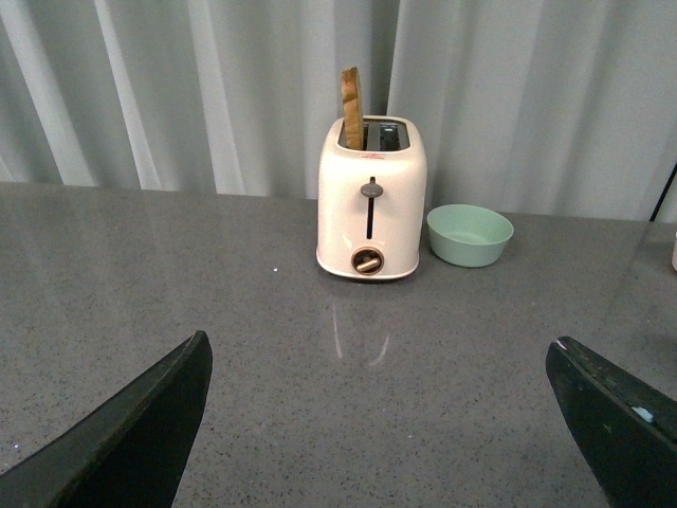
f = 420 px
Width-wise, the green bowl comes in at 0.112 m.
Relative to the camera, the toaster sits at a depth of 0.450 m.
